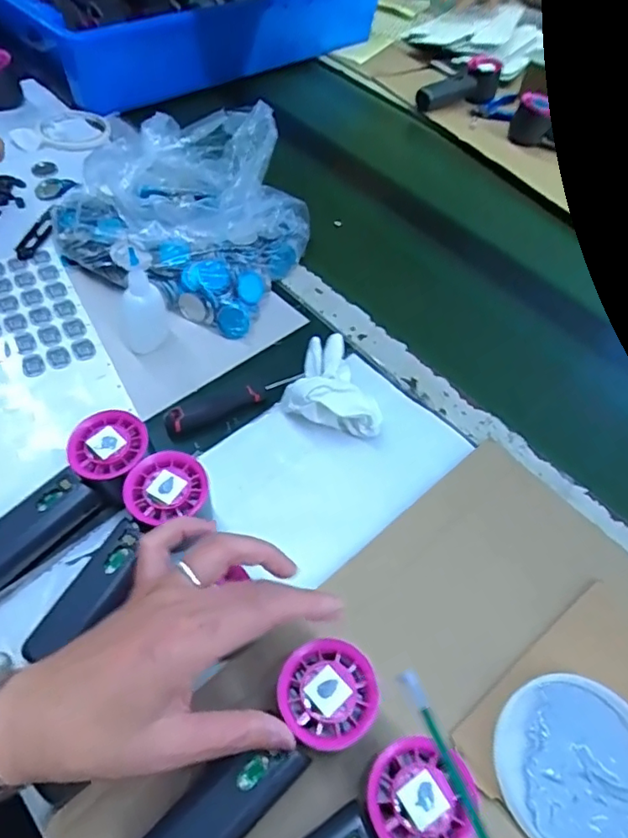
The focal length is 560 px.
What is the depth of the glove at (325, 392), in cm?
49.9
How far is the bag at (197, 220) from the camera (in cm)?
58.6
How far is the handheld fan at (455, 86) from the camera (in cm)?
90.0
